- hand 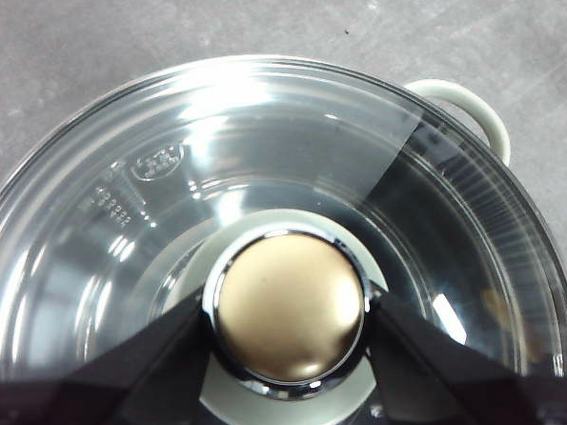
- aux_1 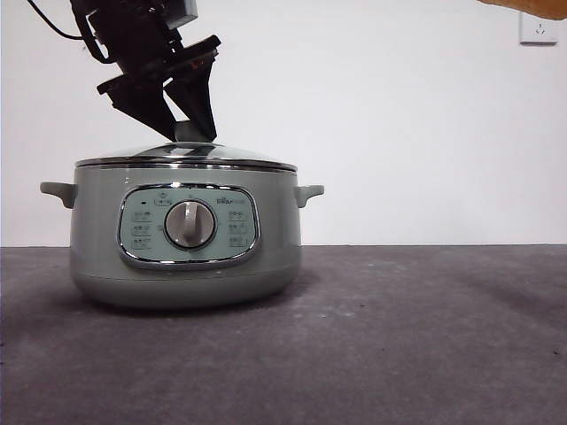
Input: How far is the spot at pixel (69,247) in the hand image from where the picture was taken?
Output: ~19.6 cm
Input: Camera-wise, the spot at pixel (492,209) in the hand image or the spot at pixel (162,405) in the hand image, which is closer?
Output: the spot at pixel (162,405) in the hand image
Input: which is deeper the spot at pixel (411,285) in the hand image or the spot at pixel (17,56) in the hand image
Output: the spot at pixel (17,56) in the hand image
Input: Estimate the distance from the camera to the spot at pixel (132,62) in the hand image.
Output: ~36.0 cm
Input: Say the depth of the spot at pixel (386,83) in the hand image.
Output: ~20.7 cm
